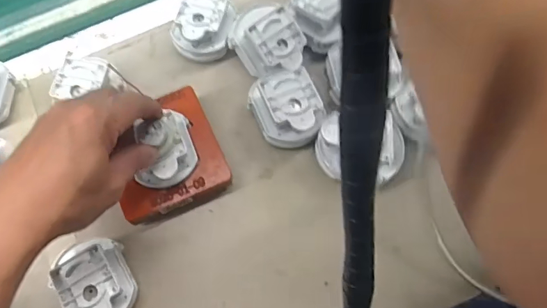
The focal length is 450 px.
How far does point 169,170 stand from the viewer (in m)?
0.362

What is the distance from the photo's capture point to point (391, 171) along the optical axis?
1.311 ft

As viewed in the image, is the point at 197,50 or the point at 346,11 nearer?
the point at 346,11

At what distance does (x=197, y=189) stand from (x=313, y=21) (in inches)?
7.54

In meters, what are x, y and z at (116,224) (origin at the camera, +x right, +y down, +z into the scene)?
(-0.145, 0.065, 0.403)

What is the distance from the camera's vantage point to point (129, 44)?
0.461 m

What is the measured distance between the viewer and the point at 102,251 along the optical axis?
1.136 feet

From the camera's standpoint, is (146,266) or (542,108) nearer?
(542,108)

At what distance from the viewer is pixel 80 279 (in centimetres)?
33.6

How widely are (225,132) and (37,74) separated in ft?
0.688

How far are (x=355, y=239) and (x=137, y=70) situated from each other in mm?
307

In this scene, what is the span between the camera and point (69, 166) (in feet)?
0.856

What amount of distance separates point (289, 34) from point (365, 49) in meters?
0.289

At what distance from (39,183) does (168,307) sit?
17.6 centimetres

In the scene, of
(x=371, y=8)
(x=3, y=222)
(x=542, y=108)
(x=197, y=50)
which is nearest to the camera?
(x=371, y=8)

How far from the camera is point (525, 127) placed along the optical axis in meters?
0.218

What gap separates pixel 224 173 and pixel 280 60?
0.385 feet

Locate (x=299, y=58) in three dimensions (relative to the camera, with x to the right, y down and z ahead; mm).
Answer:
(22, -89, 423)

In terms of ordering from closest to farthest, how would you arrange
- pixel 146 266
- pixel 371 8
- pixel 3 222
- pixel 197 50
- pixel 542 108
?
1. pixel 371 8
2. pixel 542 108
3. pixel 3 222
4. pixel 146 266
5. pixel 197 50

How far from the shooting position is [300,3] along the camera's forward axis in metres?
0.427

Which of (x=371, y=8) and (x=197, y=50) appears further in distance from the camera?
(x=197, y=50)

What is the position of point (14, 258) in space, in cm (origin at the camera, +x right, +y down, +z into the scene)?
(-14.6, 5.9, 24.0)

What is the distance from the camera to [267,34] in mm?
415
